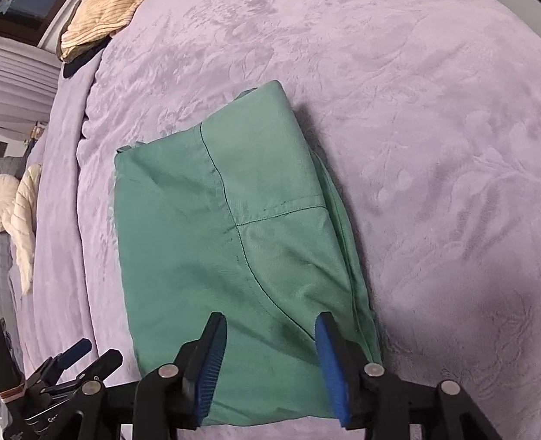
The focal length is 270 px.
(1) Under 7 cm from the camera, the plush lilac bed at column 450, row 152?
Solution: no
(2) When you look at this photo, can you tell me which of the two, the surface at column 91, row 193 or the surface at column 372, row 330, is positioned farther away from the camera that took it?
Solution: surface at column 91, row 193
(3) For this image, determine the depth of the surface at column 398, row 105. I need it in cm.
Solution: 17.3
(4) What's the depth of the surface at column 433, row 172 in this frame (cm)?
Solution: 15.3
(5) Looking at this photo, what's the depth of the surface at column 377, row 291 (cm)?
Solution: 16.4
